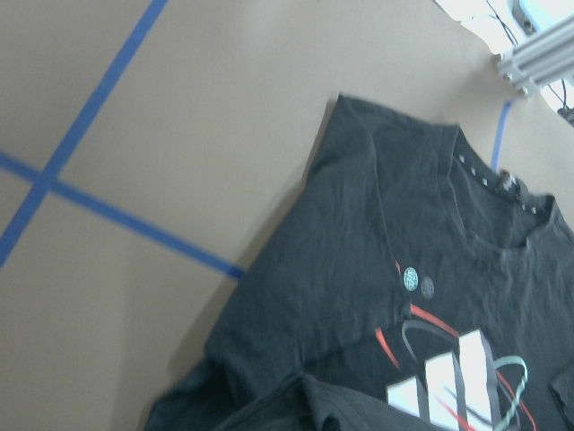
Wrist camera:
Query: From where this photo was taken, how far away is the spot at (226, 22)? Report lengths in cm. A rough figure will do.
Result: About 37 centimetres.
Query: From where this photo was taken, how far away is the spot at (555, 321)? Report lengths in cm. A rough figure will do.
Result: About 50 centimetres.
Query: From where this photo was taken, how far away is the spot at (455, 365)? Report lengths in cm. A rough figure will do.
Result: About 42 centimetres.
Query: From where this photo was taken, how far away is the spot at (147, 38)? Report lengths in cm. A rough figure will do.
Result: About 33 centimetres.
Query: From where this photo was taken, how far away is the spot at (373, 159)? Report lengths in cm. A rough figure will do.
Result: About 39 centimetres.
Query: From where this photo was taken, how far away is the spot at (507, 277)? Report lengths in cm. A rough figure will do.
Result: About 47 centimetres.
